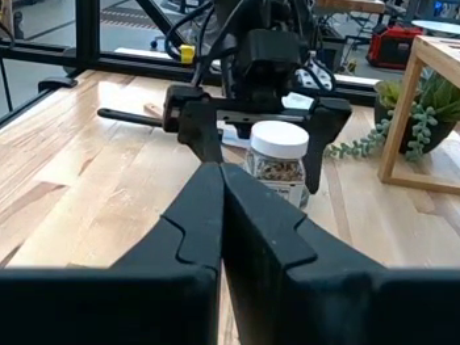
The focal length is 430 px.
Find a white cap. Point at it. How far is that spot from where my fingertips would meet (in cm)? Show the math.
Where the fingertips would meet: pixel (222, 191), depth ~ 10.9 cm
White cap: pixel (279, 137), depth ~ 32.7 cm
Forward = object depth - fingertip depth = 32.7 - 10.9 = 21.8 cm
Right of the fingertips ~ 6.5 cm
Down from the fingertips ~ -0.4 cm
Straight-line distance = sqrt(forward**2 + right**2 + down**2) = sqrt(21.8**2 + 6.5**2 + (-0.4)**2) = 22.8 cm
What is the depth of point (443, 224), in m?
0.42
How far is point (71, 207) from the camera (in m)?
0.40
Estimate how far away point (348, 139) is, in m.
0.59
